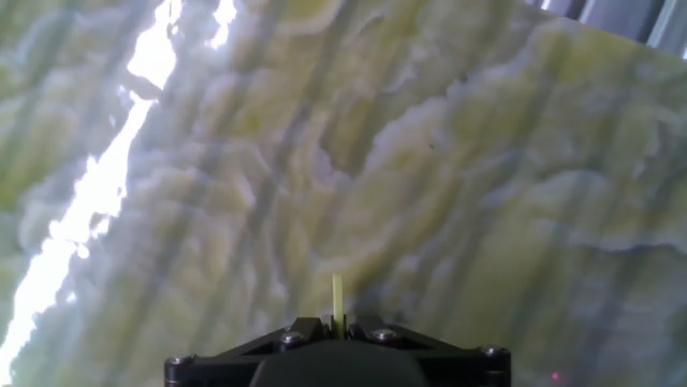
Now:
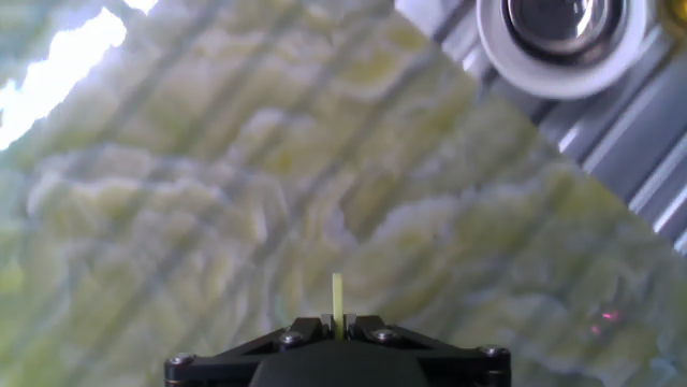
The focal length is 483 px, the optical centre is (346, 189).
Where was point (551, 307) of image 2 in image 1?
[590, 185]
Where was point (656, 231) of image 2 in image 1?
[685, 58]
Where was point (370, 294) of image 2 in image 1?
[381, 229]
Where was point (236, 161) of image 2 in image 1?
[204, 136]
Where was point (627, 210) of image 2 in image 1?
[644, 47]
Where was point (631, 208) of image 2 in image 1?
[649, 43]
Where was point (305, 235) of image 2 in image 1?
[294, 188]
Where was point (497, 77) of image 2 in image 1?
out of view
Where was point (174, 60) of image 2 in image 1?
[121, 55]
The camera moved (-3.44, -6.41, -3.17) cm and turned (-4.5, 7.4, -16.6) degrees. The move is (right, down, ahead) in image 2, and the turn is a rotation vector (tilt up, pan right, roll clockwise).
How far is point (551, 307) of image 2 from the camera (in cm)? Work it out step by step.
Same point in image 1: (590, 185)
Lens distortion: small
Corrected for the turn = (590, 185) rotated by (4.5, -7.4, 16.6) degrees = (513, 206)
Disparity in y = 206 - 307 = -101 px
Pixels from centre = 206 - 189 = 17 px
Depth = (focal length * move down - pixels from centre * move ahead) / disparity = (483 * (-6.41) - 17 * (-3.17)) / (-101) = (-3096.03 - (-53.89)) / (-101) = -3042.14 / (-101) = 30.1 cm
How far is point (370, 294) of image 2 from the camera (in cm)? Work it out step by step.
Same point in image 1: (381, 229)
Lens distortion: small
Corrected for the turn = (381, 229) rotated by (4.5, -7.4, 16.6) degrees = (312, 191)
Disparity in y = 191 - 294 = -103 px
Pixels from centre = 191 - 189 = 2 px
Depth = (focal length * move down - pixels from centre * move ahead) / disparity = (483 * (-6.41) - 2 * (-3.17)) / (-103) = (-3096.03 - (-6.34)) / (-103) = -3089.69 / (-103) = 30.0 cm
